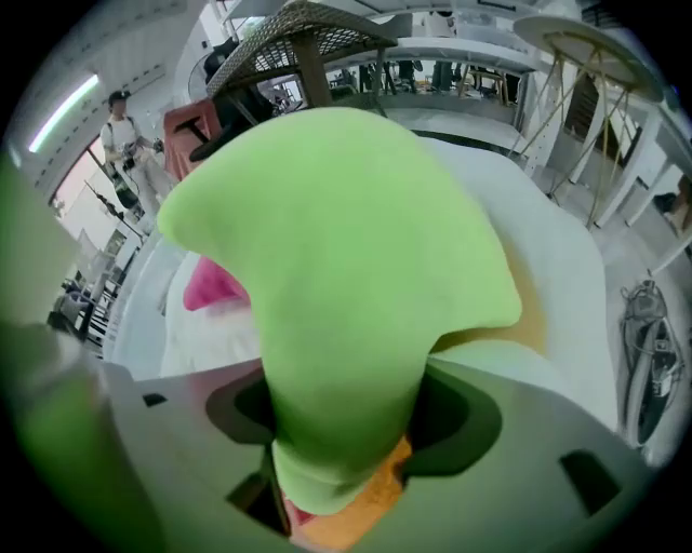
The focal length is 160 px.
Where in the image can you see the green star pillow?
(335,250)

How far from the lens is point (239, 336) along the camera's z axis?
252 millimetres

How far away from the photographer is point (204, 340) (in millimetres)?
240

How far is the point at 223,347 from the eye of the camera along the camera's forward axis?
23.7 centimetres

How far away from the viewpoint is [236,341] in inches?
9.67

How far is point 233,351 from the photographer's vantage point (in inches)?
9.20
